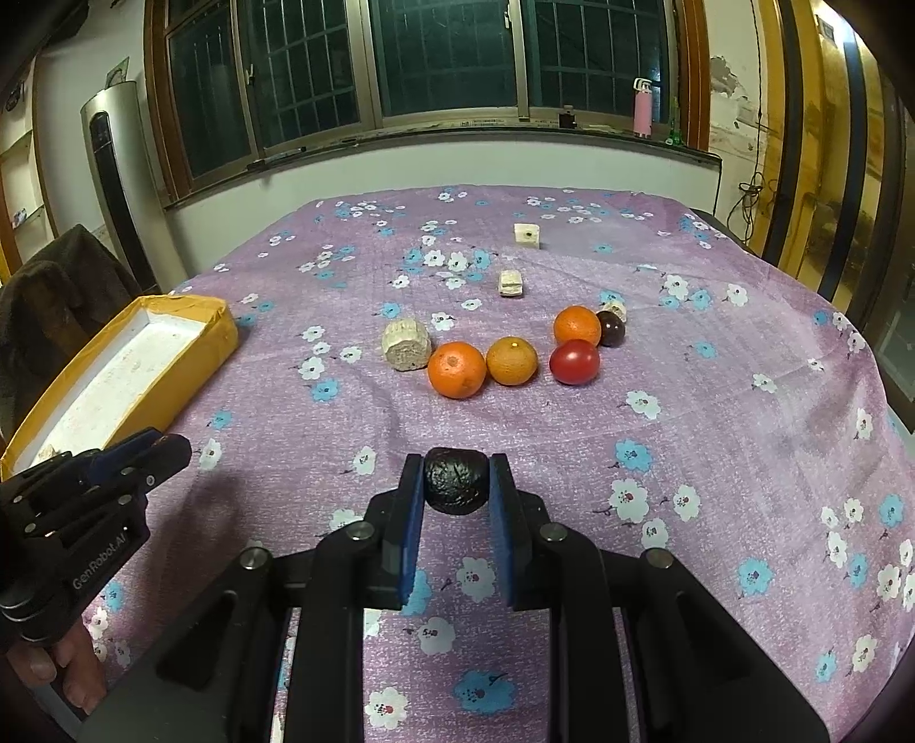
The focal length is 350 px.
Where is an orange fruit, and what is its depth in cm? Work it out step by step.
Location: (456, 370)
Edges: (427, 370), (486, 370)
Apparent size = 486 - 427 = 59 px
Physical size: about 3.4 cm
Depth = focal length * physical size / apparent size = 350 * 3.4 / 59 = 20.2 cm
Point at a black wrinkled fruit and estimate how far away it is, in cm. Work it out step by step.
Location: (456, 475)
Edges: (456, 448), (456, 515)
Apparent size = 515 - 448 = 67 px
Physical size: about 2.1 cm
Depth = focal length * physical size / apparent size = 350 * 2.1 / 67 = 11.0 cm
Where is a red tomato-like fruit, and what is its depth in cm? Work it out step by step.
Location: (576, 359)
Edges: (574, 339), (574, 384)
Apparent size = 384 - 339 = 45 px
Physical size: about 2.7 cm
Depth = focal length * physical size / apparent size = 350 * 2.7 / 45 = 21.0 cm
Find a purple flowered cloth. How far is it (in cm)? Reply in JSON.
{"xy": [735, 439], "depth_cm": 16.0}
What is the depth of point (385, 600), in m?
0.063
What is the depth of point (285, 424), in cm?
20.5
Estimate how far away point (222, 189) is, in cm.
125.9
